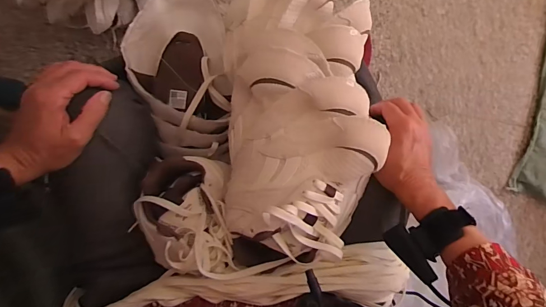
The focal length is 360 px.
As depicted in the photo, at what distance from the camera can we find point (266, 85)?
37.7 centimetres

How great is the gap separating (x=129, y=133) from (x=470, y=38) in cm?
83.7

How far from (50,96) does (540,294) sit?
1.603 feet

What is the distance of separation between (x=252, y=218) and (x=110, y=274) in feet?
0.691

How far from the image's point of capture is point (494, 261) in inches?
13.06

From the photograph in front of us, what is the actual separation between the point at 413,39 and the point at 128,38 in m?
0.668

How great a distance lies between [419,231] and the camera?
397 millimetres

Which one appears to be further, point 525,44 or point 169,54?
point 525,44

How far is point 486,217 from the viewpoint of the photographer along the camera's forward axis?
897 millimetres

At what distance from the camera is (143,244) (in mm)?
450

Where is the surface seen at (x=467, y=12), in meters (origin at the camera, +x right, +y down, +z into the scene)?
(0.482, -0.350, 0.867)

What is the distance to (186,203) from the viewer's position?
0.418 m

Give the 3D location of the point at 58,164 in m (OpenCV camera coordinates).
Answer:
(-0.222, 0.012, 0.377)

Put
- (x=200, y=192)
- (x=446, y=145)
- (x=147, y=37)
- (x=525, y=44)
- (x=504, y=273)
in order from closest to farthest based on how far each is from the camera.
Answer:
(x=504, y=273) → (x=200, y=192) → (x=147, y=37) → (x=446, y=145) → (x=525, y=44)

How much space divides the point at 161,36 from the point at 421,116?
36.5 centimetres

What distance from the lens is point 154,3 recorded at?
487 mm

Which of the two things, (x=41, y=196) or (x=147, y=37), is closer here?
(x=41, y=196)

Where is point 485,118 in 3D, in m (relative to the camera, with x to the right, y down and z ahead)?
(0.542, -0.088, 0.894)

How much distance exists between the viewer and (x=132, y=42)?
0.494m

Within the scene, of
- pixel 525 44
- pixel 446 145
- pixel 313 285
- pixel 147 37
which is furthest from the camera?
pixel 525 44

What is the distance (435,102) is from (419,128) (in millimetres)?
539

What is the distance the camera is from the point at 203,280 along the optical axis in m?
0.417
